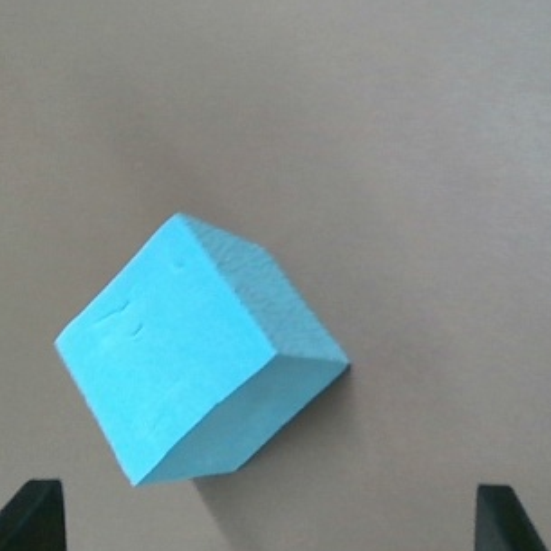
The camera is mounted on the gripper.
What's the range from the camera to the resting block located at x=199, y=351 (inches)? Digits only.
8.4

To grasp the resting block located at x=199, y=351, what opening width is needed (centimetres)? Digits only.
8.5

